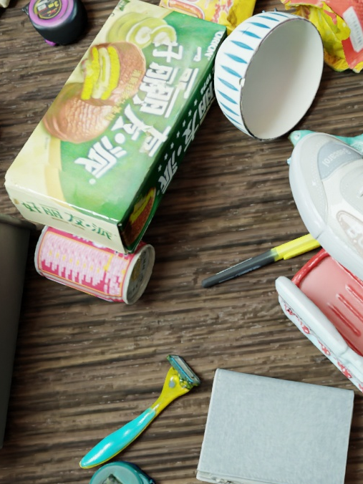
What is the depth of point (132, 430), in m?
0.598
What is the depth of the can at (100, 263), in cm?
62.3
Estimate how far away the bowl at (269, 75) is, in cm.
62.2
